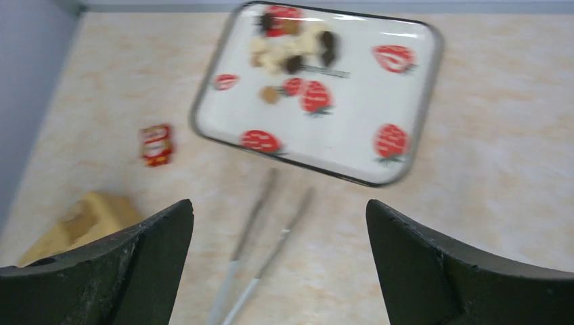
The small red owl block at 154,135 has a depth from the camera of 499 millimeters.
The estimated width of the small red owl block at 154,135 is 53 millimeters.
